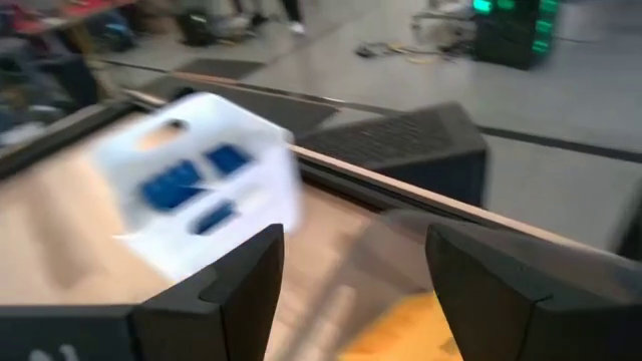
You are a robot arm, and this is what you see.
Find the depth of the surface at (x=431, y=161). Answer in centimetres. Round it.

74

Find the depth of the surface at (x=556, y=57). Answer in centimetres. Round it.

227

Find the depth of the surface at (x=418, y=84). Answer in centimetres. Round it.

244

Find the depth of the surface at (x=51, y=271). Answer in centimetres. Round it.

32

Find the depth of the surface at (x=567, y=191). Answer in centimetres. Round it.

135

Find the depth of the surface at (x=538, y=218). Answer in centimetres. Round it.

128

